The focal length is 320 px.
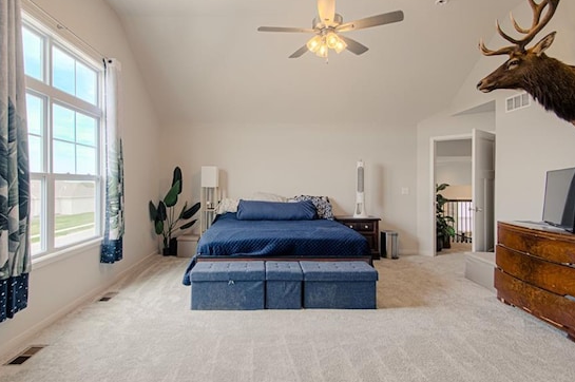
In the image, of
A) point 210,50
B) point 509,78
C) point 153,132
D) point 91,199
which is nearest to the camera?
point 509,78

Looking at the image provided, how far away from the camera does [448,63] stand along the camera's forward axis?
14.7 feet

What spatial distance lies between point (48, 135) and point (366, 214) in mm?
4500

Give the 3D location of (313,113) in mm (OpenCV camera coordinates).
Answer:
(446, -1330, 5376)

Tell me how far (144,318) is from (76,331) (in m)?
0.50

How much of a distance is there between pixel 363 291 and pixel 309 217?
1908 mm

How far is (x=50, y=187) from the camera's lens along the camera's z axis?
2.68 m

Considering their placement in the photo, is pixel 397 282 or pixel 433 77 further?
pixel 433 77

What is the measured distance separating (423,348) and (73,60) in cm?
400

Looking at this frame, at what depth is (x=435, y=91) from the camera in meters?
4.95

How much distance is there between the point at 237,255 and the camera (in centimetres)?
339

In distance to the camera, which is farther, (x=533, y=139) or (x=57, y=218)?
(x=533, y=139)

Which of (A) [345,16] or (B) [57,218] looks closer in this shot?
(B) [57,218]

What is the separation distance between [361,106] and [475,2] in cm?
200

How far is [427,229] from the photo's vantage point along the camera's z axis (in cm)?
548

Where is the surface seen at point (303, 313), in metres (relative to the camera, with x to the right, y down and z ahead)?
(0.14, 1.11, 2.89)

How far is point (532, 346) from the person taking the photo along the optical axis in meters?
2.38

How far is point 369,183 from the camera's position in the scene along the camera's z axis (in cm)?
565

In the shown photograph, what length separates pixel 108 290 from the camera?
11.2 feet

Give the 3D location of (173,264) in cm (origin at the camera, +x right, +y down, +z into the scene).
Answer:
(-167, 107, 458)

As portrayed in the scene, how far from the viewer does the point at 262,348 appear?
2267 millimetres

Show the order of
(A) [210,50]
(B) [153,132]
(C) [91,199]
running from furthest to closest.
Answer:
(B) [153,132]
(A) [210,50]
(C) [91,199]

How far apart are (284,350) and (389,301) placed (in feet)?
4.80
